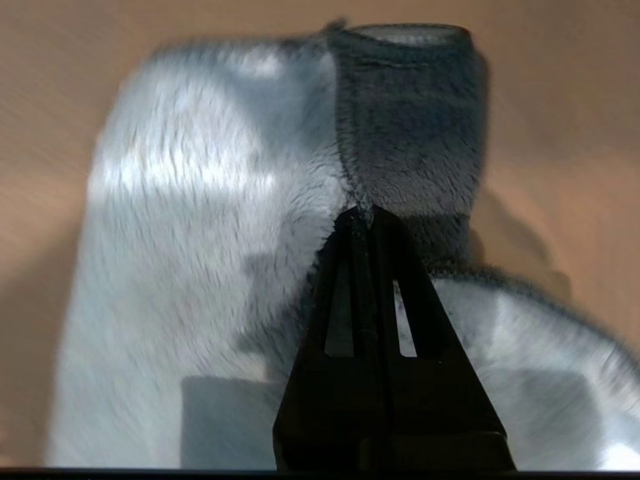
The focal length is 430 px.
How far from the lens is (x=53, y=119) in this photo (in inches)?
5.37

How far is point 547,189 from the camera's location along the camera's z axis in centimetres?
15.5

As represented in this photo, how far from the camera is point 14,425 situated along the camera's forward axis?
13.0 centimetres

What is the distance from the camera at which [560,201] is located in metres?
0.15

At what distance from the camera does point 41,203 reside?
0.13 m

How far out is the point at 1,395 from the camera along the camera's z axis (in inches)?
5.07

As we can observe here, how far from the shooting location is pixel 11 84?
0.13 meters
